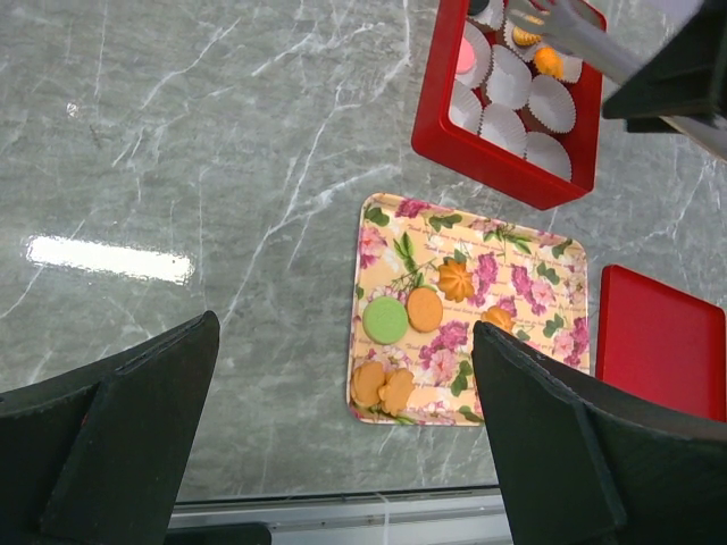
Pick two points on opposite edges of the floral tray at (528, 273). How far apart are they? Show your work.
Physical span ≈ 21.2 cm
Edge pixels: (464, 423), (479, 217)
Span in the image = √((479 - 464)² + (423 - 217)²) = 207 px
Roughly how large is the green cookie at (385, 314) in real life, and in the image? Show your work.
Physical span ≈ 4.4 cm
Edge pixels: (385, 296), (385, 344)
Span in the image = 344 - 296 = 48 px
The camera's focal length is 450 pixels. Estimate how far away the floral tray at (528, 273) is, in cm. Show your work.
Distance = focal length × physical span / span in the image = 450 × 21.2 / 207 = 46.1 cm
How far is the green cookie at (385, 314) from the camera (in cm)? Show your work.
Distance = focal length × physical span / span in the image = 450 × 4.4 / 48 = 41.3 cm
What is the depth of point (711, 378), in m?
0.620
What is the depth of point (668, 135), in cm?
66.9
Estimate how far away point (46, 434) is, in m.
0.068
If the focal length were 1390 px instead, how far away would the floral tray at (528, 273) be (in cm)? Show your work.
Distance = focal length × physical span / span in the image = 1390 × 21.2 / 207 = 142.4 cm
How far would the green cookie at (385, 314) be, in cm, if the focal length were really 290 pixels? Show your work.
Distance = focal length × physical span / span in the image = 290 × 4.4 / 48 = 26.6 cm
